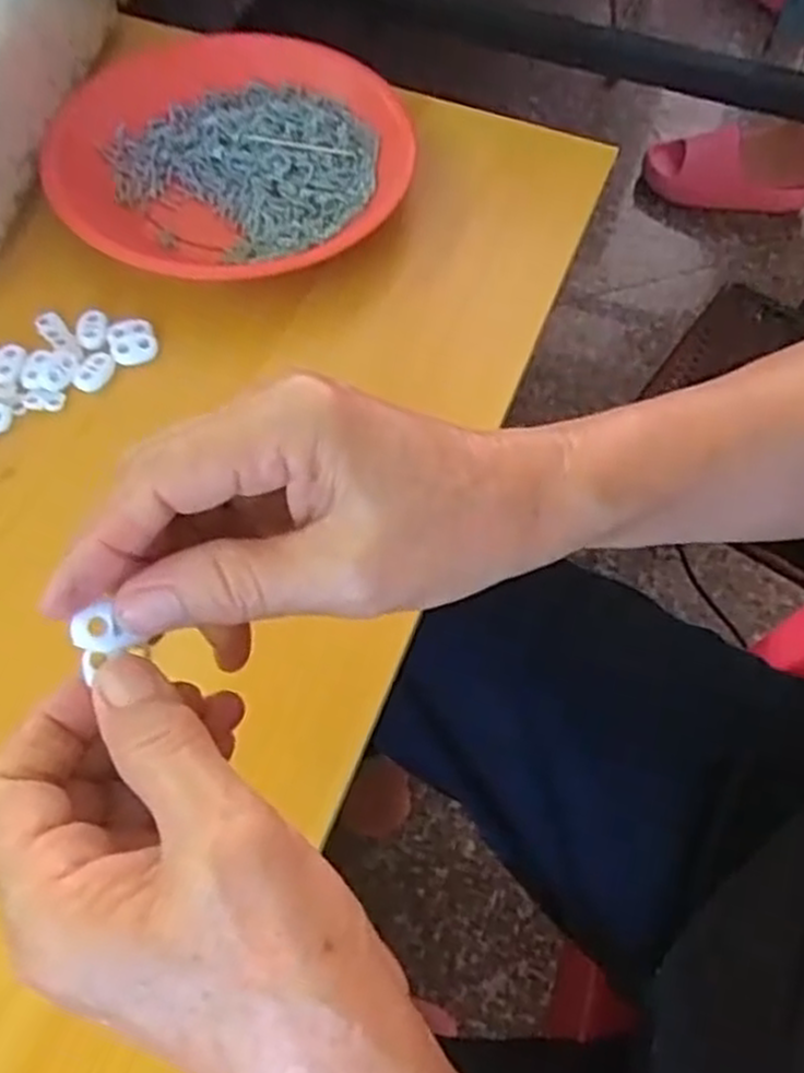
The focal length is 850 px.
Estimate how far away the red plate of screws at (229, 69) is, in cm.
47.6
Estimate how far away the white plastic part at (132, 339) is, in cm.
42.4
